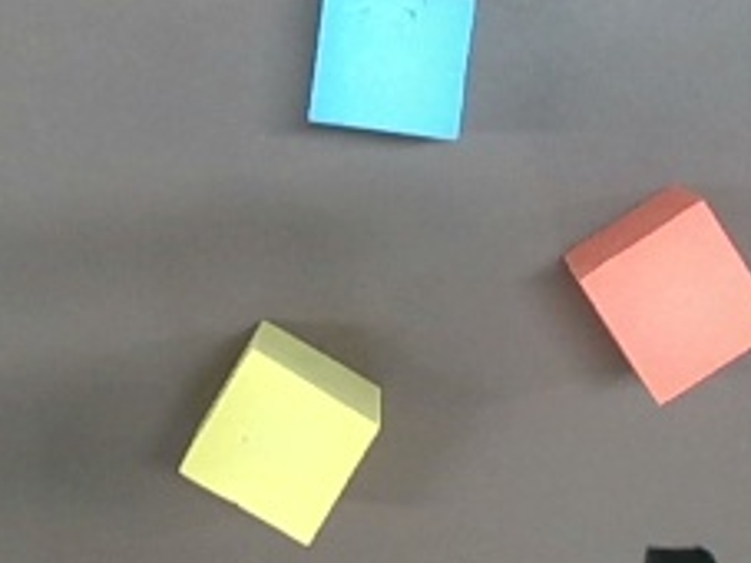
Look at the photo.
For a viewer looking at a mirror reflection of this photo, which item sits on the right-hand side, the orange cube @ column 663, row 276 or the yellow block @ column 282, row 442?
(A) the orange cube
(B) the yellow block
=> B
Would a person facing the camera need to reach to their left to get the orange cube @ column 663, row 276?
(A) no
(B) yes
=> B
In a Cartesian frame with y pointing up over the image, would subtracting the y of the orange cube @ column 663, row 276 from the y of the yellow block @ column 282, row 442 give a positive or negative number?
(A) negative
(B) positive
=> A
